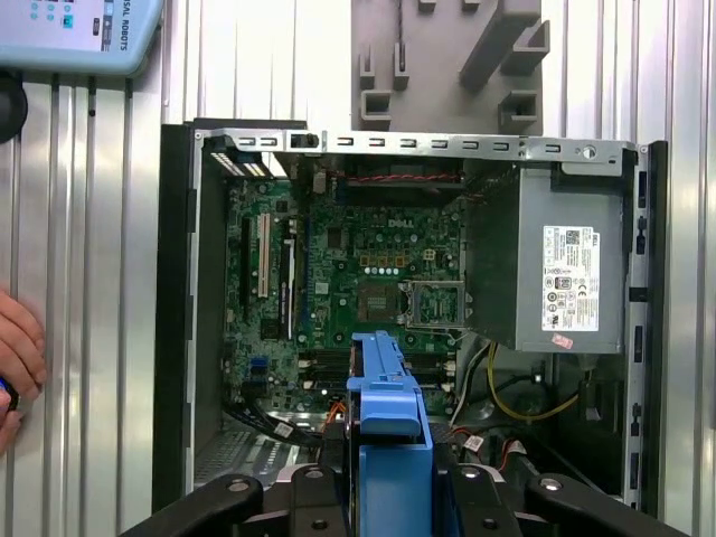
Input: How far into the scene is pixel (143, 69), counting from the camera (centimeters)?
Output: around 46.8 centimeters
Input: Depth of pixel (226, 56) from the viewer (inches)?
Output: around 19.1 inches
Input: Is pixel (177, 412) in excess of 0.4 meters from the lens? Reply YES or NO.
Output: NO
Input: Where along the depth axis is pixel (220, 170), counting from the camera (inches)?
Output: around 16.0 inches
